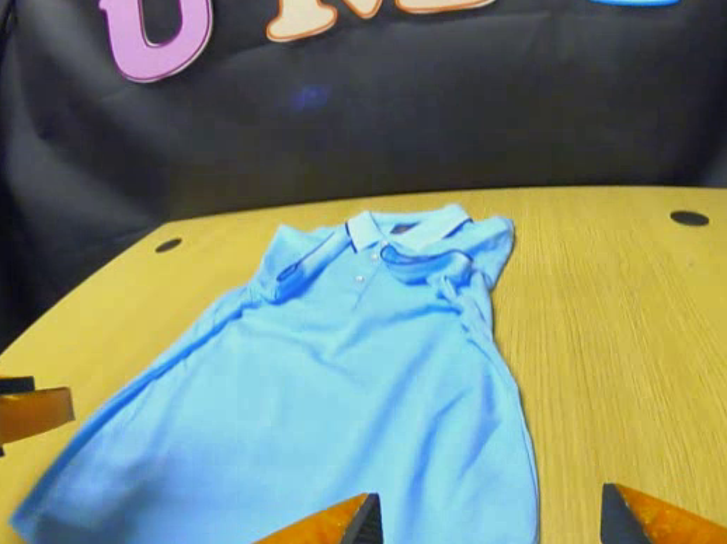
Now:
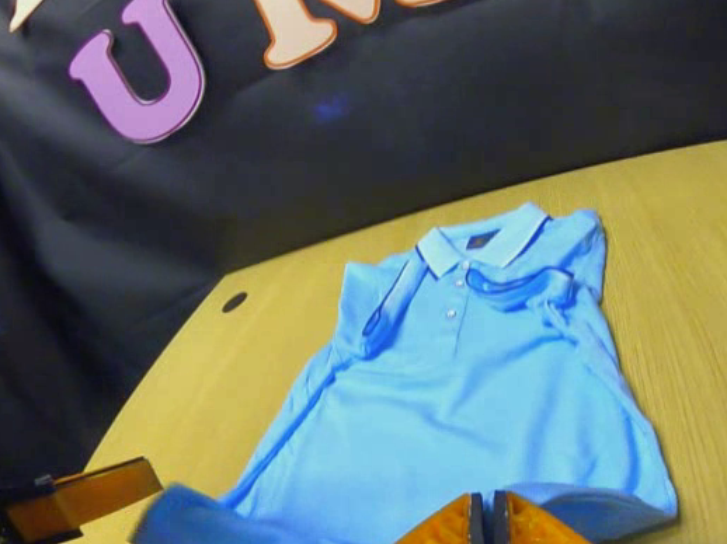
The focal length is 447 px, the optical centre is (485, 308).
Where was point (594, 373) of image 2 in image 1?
[469, 339]
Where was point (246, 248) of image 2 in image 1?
[194, 200]
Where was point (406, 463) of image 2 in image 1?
[283, 390]
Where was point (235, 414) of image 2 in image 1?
[142, 336]
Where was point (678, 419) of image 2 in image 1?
[533, 387]
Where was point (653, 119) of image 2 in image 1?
[590, 154]
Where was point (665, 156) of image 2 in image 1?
[592, 188]
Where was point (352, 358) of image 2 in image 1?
[262, 300]
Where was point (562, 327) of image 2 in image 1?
[451, 299]
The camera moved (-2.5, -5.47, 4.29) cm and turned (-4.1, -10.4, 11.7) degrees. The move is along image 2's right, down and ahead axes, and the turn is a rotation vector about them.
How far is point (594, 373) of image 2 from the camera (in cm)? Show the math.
Same point in image 1: (469, 339)
Lens distortion: too large to triangulate
Depth by eye ≈ 31.8 cm
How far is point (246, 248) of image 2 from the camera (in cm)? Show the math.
Same point in image 1: (194, 200)
Lens distortion: too large to triangulate
Depth by eye ≈ 70.2 cm
